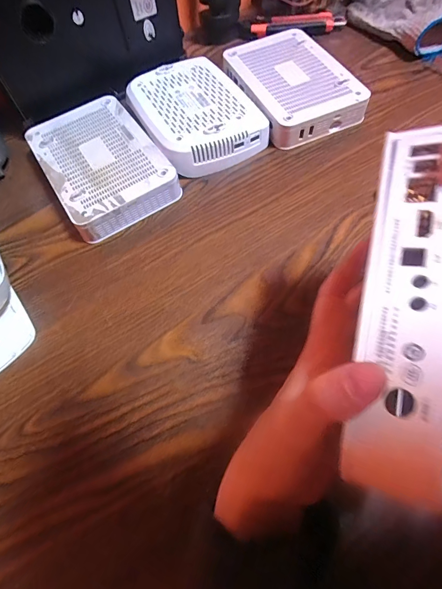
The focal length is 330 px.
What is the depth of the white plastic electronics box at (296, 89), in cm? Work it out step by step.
Edges: (266, 36), (331, 134)
True span across the view ≈ 15.2 cm
Span in the image = √((331 - 266)² + (134 - 36)²) = 118 px
Distance from the camera = focal length × true span / span in the image = 330 × 15.2 / 118 = 42.5 cm
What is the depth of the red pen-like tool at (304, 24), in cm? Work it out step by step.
Edges: (249, 30), (346, 20)
True span across the view ≈ 14.3 cm
Span in the image = √((346 - 249)² + (30 - 20)²) = 98 px
Distance from the camera = focal length × true span / span in the image = 330 × 14.3 / 98 = 48.2 cm
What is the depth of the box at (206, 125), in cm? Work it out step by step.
Edges: (160, 66), (236, 165)
True span across the view ≈ 15.1 cm
Span in the image = √((236 - 160)² + (165 - 66)²) = 125 px
Distance from the camera = focal length × true span / span in the image = 330 × 15.1 / 125 = 39.9 cm
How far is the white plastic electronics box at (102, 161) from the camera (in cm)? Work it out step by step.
Edges: (76, 108), (138, 222)
True span across the view ≈ 15.1 cm
Span in the image = √((138 - 76)² + (222 - 108)²) = 130 px
Distance from the camera = focal length × true span / span in the image = 330 × 15.1 / 130 = 38.3 cm
